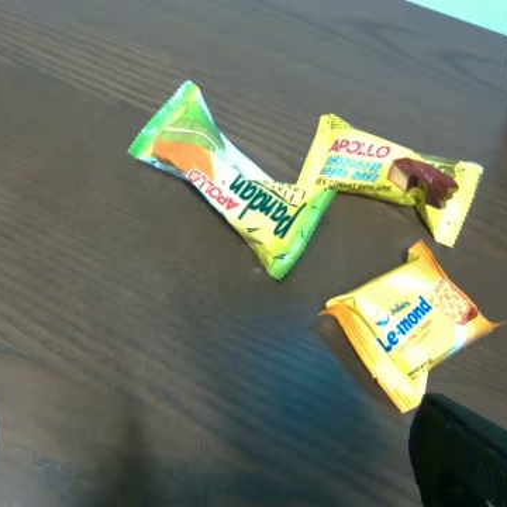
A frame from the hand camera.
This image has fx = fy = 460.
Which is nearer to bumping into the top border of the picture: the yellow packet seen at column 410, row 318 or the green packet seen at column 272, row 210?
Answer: the green packet
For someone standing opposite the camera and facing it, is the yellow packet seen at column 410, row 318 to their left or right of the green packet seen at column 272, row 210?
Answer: left
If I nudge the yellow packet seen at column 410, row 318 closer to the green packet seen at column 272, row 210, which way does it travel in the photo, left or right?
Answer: left
